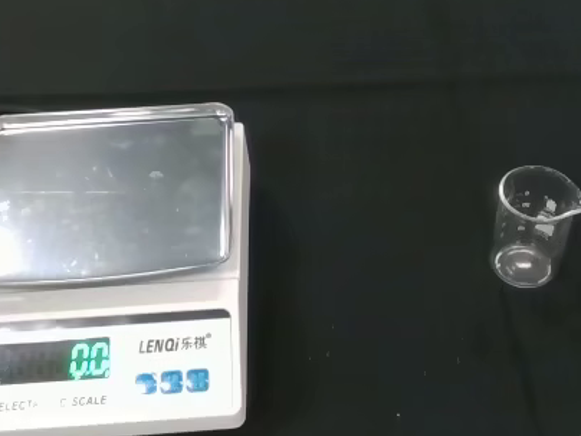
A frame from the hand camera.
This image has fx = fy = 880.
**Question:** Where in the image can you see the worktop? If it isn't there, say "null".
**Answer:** (390,407)

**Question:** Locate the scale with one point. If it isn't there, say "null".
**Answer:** (95,271)

